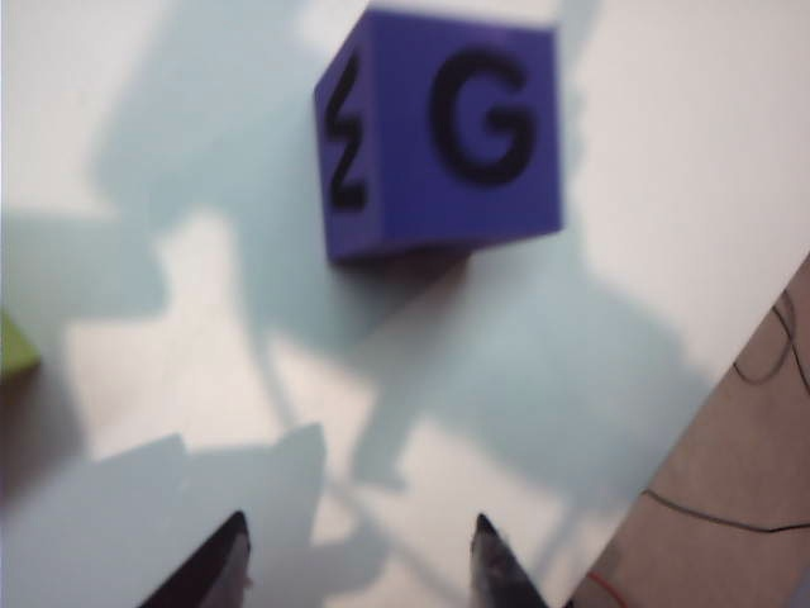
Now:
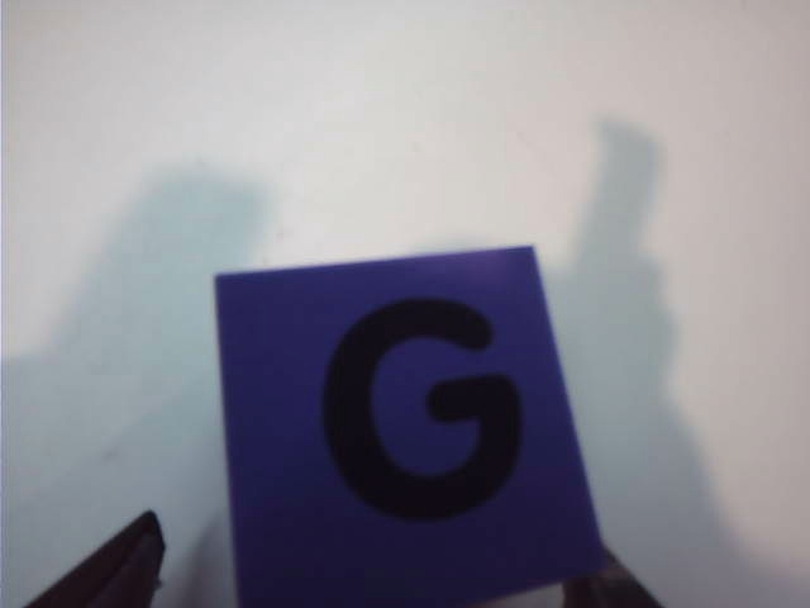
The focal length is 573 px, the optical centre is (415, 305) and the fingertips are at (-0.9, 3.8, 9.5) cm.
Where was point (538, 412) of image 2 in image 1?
[545, 135]
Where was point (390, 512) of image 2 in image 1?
[461, 176]
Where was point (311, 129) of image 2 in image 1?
out of view
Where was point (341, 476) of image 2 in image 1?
[436, 151]
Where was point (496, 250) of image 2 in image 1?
[531, 32]
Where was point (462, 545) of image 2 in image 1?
[495, 203]
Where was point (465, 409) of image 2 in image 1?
[507, 125]
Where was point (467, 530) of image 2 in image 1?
[499, 195]
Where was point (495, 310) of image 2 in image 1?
[527, 69]
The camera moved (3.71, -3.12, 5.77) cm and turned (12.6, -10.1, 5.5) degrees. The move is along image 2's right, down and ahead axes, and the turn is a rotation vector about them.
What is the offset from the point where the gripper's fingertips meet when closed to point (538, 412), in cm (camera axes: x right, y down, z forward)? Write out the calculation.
Match in image 1: (545, 135)
Lens distortion: small
Corrected for the turn = (545, 135) rotated by (-12.6, 10.1, -5.5) degrees = (637, 244)
Shift in y = 244 - 412 = -168 px
Pixels from centre = 244 - 305 = -61 px
Depth = (focal length * move down - pixels from centre * move ahead) / shift = (573 * (-3.12) - (-61) * 5.77) / (-168) = (-1787.76 - (-351.97)) / (-168) = -1435.79 / (-168) = 8.5 cm
Right of the camera = (x - centre x) * depth / focal length = (538 - 415) * 8.5 / 573 = 1.8 cm
Down from the camera = (y - centre y) * depth / focal length = (412 - 305) * 8.5 / 573 = 1.6 cm
Offset = (right, down, depth) - fingertips = (1.8, 1.6, 8.5) - (-0.9, 3.8, 9.5) = (2.7, -2.2, -1.0) cm
If I closed now, would that point be between the fingertips? no
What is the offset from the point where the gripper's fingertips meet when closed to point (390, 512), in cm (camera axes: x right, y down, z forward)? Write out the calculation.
Match in image 1: (461, 176)
Lens distortion: small
Corrected for the turn = (461, 176) rotated by (-12.6, 10.1, -5.5) degrees = (556, 294)
Shift in y = 294 - 512 = -218 px
Pixels from centre = 294 - 305 = -11 px
Depth = (focal length * move down - pixels from centre * move ahead) / shift = (573 * (-3.12) - (-11) * 5.77) / (-218) = (-1787.76 - (-63.47)) / (-218) = -1724.29 / (-218) = 7.9 cm
Right of the camera = (x - centre x) * depth / focal length = (390 - 415) * 7.9 / 573 = -0.3 cm
Down from the camera = (y - centre y) * depth / focal length = (512 - 305) * 7.9 / 573 = 2.9 cm
Offset = (right, down, depth) - fingertips = (-0.3, 2.9, 7.9) - (-0.9, 3.8, 9.5) = (0.6, -0.9, -1.6) cm
If I closed now, would that point be between the fingertips? maybe
